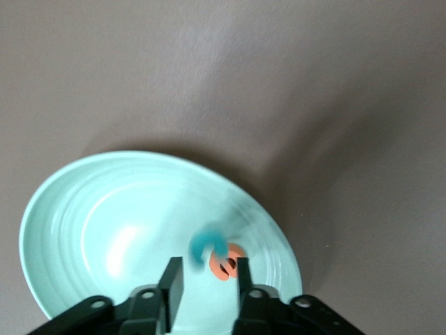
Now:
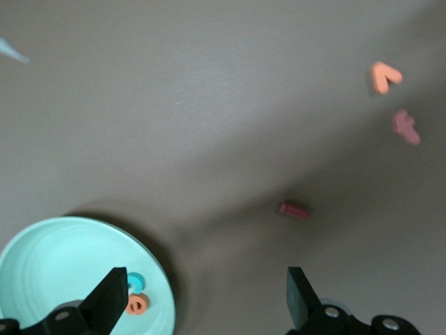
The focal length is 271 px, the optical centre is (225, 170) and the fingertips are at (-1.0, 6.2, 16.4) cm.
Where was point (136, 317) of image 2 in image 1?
[233, 279]
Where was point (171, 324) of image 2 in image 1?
[293, 268]
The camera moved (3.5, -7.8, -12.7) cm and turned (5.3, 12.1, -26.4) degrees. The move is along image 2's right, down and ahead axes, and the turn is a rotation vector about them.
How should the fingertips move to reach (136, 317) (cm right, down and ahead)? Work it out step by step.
In image 1: (233, 279)
Lens distortion: too large to triangulate
Estimated depth: about 30.4 cm
Right of the camera: about -10.1 cm
Down from the camera: about 16.6 cm
Offset = (right, down, depth) - fingertips = (-10.1, 16.6, 30.4) - (-1.0, 6.2, 16.4) = (-9.1, 10.4, 14.0) cm
Between the fingers? no
